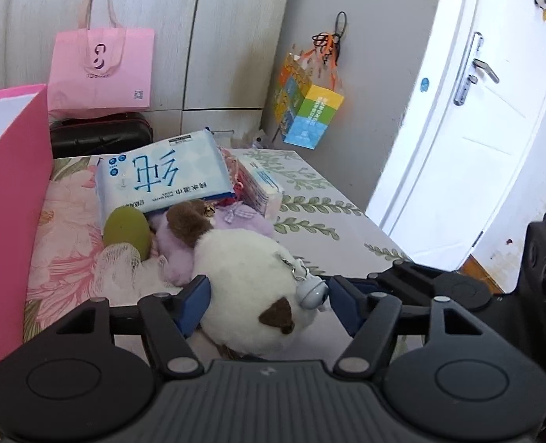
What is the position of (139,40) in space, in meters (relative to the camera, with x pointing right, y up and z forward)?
(-0.383, 0.521, 0.656)

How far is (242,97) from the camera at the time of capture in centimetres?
106.3

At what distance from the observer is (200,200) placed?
0.774 ft

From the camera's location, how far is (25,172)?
7.15 inches

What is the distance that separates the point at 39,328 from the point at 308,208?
30.2cm

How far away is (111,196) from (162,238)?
0.211ft

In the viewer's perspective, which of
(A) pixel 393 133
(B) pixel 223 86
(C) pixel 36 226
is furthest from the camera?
(B) pixel 223 86

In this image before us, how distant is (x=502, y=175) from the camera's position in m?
0.949

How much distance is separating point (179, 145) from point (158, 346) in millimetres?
221

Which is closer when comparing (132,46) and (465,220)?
(132,46)

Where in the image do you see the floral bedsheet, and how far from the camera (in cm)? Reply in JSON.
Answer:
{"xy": [326, 222], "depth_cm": 33.0}

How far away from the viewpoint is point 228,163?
0.274 metres

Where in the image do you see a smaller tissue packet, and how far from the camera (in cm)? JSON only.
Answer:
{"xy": [259, 187], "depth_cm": 27.8}

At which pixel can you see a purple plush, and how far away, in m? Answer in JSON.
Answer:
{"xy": [183, 248], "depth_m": 0.196}

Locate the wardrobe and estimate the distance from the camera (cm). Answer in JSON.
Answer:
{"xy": [224, 31], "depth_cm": 84.8}

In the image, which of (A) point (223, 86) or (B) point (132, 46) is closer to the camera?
(B) point (132, 46)

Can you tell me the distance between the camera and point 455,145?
2.348 ft

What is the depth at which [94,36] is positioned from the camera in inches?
23.16

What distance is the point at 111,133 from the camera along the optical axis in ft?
2.260

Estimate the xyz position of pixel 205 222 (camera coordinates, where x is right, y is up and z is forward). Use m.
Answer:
(-0.042, 0.000, 0.182)

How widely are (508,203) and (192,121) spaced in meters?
1.505

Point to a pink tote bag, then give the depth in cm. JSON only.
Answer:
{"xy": [101, 70], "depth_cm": 63.0}

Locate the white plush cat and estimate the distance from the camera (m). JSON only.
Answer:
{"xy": [248, 284], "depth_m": 0.143}
